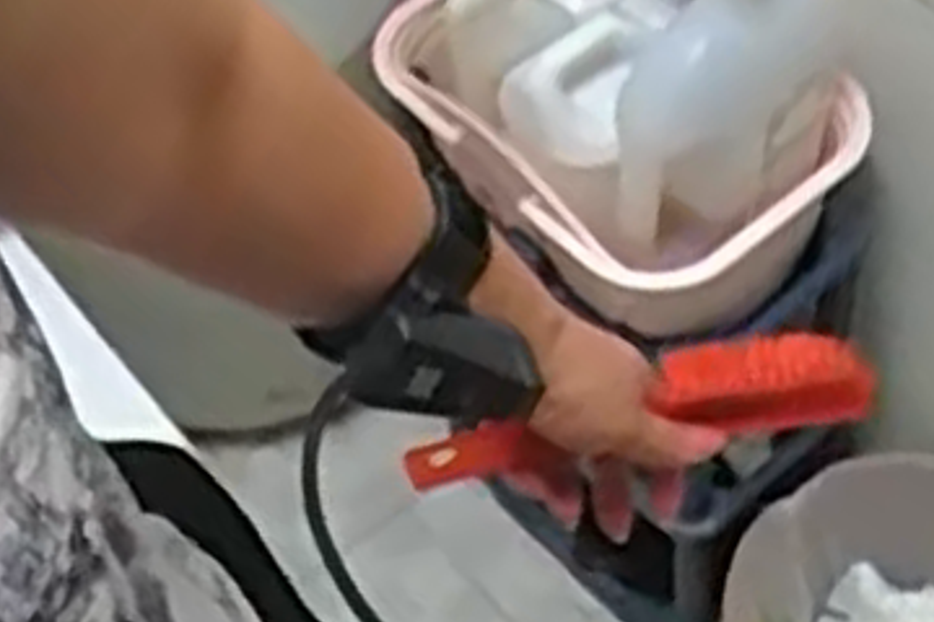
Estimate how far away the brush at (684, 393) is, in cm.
71.4
